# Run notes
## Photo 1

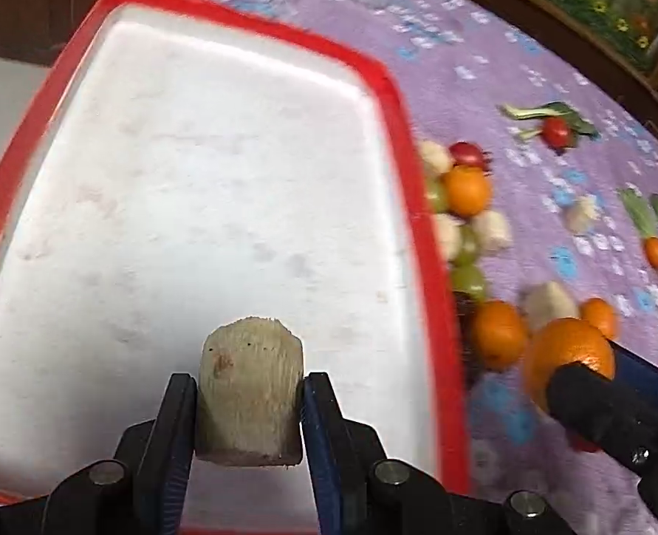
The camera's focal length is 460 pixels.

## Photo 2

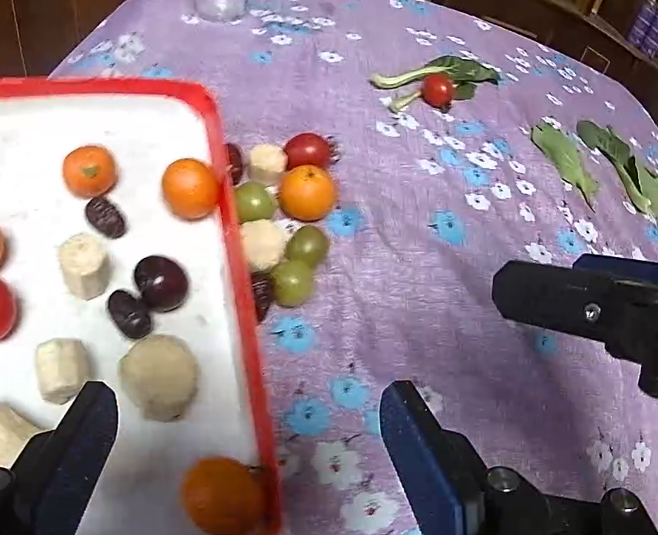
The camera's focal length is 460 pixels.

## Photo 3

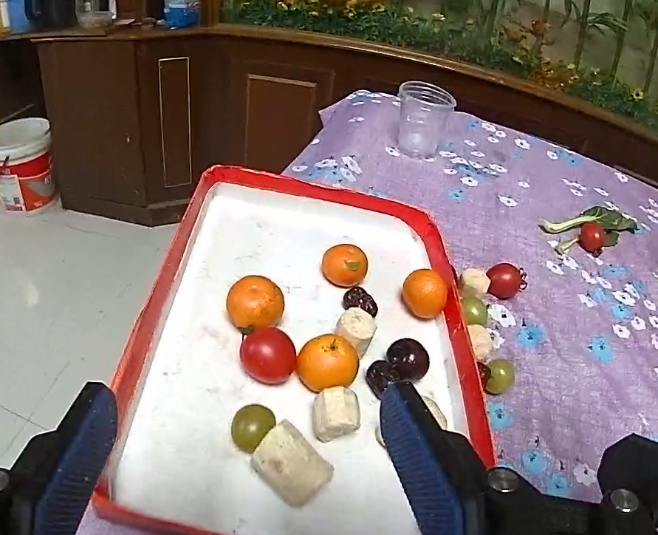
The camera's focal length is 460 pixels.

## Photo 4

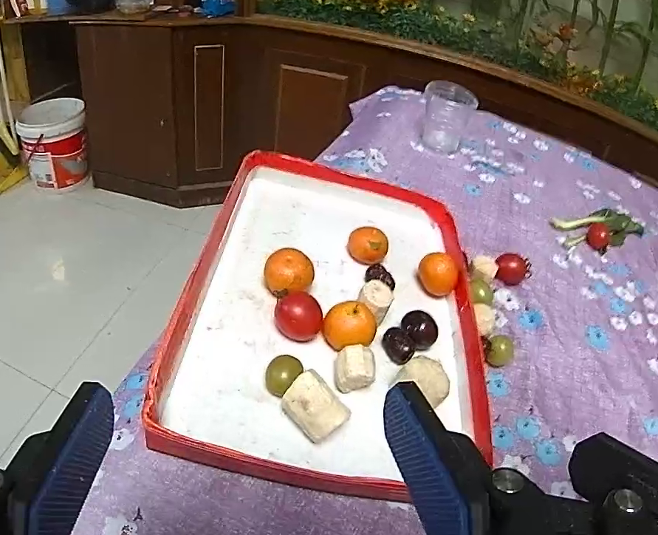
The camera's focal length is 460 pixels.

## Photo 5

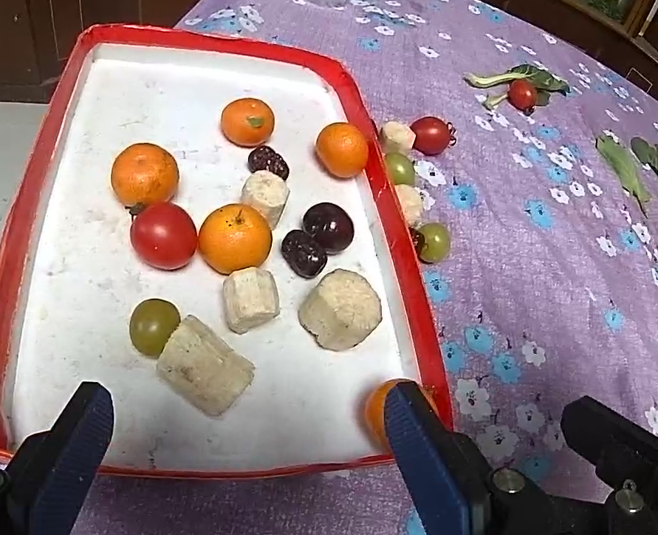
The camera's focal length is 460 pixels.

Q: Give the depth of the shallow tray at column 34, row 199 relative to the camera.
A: 19.7 cm
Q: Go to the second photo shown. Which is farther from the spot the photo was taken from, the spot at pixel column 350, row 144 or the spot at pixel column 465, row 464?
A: the spot at pixel column 350, row 144
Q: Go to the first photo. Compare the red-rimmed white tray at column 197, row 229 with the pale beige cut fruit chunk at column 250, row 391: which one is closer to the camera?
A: the pale beige cut fruit chunk
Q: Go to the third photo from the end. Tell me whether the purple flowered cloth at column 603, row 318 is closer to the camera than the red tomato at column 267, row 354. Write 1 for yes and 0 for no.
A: 0
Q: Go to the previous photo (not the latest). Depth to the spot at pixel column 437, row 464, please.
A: 8.6 cm
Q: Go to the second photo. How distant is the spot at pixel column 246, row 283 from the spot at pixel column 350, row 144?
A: 18.1 cm
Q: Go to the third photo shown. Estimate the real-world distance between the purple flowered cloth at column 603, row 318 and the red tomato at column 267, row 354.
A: 33.4 cm
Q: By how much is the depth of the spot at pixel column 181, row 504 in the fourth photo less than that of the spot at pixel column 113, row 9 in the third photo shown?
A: 112.2 cm
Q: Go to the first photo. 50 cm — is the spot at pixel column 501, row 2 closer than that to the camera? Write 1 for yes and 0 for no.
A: 0
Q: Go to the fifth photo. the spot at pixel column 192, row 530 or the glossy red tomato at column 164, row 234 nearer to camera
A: the spot at pixel column 192, row 530
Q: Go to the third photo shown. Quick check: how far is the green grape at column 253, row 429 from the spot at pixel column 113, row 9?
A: 167.8 cm
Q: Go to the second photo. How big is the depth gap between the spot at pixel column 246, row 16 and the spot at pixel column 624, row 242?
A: 9.7 cm
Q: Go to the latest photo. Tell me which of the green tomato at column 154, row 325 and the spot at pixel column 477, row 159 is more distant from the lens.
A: the spot at pixel column 477, row 159
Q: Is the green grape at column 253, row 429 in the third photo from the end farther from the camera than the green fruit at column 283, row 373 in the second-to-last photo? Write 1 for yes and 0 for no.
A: 0
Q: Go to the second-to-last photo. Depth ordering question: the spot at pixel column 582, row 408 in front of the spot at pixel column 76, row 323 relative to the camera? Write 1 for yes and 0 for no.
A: 1
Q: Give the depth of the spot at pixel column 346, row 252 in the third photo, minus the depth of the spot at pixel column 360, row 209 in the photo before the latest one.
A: -11.3 cm
